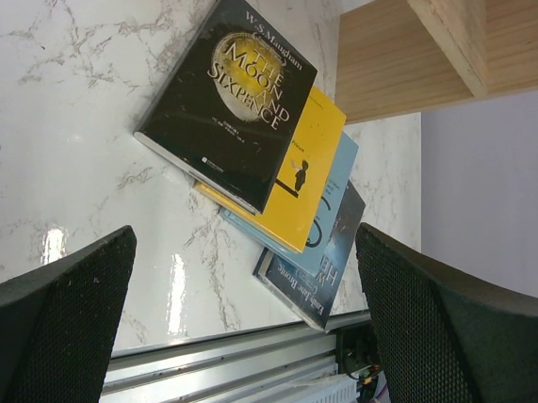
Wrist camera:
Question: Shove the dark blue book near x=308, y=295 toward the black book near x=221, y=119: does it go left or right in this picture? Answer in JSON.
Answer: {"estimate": "left"}

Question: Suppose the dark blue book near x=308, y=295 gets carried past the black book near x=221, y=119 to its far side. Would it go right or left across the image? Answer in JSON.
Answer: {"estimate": "left"}

